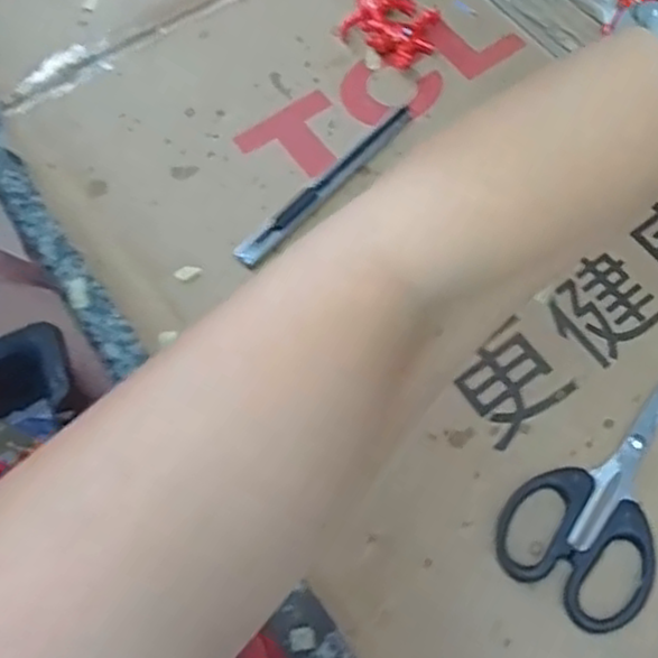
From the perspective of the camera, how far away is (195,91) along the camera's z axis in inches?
18.01

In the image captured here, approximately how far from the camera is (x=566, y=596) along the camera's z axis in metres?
0.324

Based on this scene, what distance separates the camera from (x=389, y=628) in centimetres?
33.9

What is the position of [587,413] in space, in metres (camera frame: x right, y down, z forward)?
(0.119, 0.038, 0.352)

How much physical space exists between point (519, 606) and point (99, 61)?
37.6 cm

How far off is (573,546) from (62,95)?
0.370m

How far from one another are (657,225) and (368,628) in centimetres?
23.4

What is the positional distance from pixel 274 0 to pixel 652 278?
0.289 m

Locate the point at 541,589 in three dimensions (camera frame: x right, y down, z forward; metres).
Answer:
(0.089, 0.106, 0.327)

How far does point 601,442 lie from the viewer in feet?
1.131

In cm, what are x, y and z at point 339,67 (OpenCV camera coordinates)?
(0.7, -15.4, 45.7)

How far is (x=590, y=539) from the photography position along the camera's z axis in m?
0.324

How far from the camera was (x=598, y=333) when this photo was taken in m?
0.366

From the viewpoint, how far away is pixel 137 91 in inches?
18.28

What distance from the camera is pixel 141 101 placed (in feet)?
1.510

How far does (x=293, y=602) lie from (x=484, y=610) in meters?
0.081

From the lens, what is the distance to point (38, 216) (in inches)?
18.05
